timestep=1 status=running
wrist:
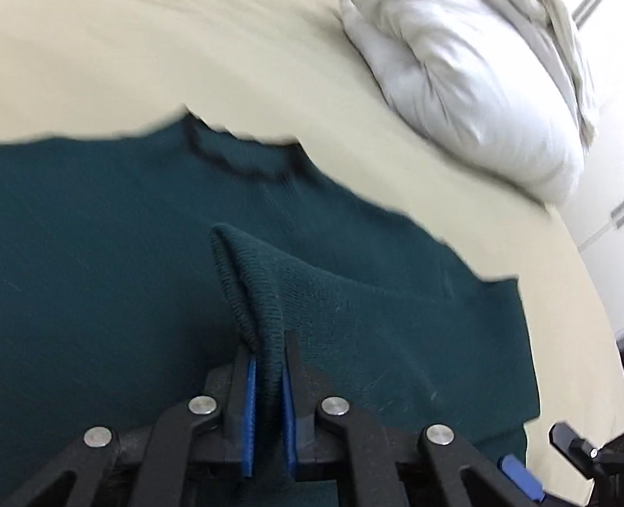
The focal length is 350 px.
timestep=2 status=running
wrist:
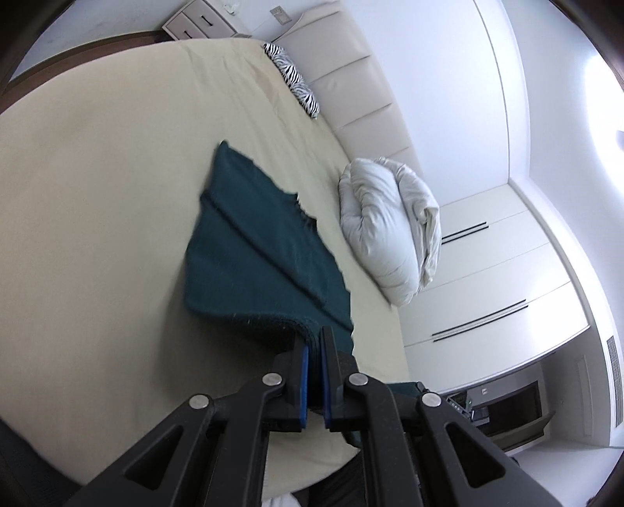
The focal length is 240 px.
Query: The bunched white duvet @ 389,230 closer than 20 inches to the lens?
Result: no
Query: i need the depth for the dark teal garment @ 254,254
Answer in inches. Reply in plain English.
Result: The camera is 14.0 inches from the dark teal garment @ 254,254.
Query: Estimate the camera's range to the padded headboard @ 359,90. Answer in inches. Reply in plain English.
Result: Maybe 55.4 inches.
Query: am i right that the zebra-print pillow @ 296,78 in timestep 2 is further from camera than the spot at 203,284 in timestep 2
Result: yes
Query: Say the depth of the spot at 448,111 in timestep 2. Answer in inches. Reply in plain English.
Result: I'd estimate 60.0 inches.
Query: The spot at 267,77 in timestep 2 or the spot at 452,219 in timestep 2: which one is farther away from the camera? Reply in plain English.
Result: That's the spot at 452,219 in timestep 2.
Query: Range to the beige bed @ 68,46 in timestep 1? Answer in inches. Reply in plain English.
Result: Depth: 8.5 inches.
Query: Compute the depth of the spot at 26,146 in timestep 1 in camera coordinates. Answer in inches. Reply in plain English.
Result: It's about 5.5 inches away.
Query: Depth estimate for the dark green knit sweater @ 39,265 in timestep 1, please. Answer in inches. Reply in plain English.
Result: It's roughly 4.7 inches from the lens.
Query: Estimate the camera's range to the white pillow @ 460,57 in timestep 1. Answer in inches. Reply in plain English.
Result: The camera is 15.9 inches from the white pillow @ 460,57 in timestep 1.
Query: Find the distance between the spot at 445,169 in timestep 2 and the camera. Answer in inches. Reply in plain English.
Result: The camera is 81.0 inches from the spot at 445,169 in timestep 2.
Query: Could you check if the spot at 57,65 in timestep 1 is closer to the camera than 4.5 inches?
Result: no
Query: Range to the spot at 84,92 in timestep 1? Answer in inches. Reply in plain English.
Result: About 7.8 inches from the camera.
